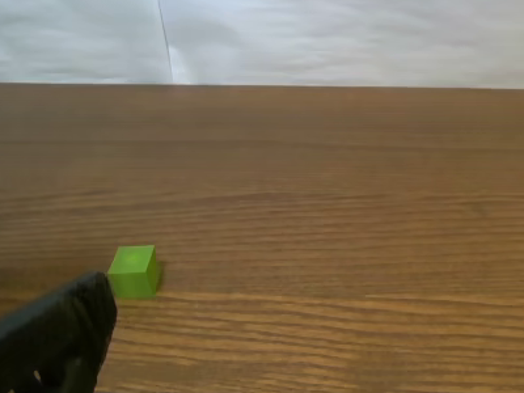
> Tell me the distance from the viewpoint to the small green cube at (x=132, y=271).
Relative to the camera, the small green cube at (x=132, y=271) sits at a depth of 29.4 cm.
> Need the left-right offset of the small green cube at (x=132, y=271) wrt the fingertips.
The TCP must translate sideways to align with the small green cube at (x=132, y=271), by 14.1 cm left.
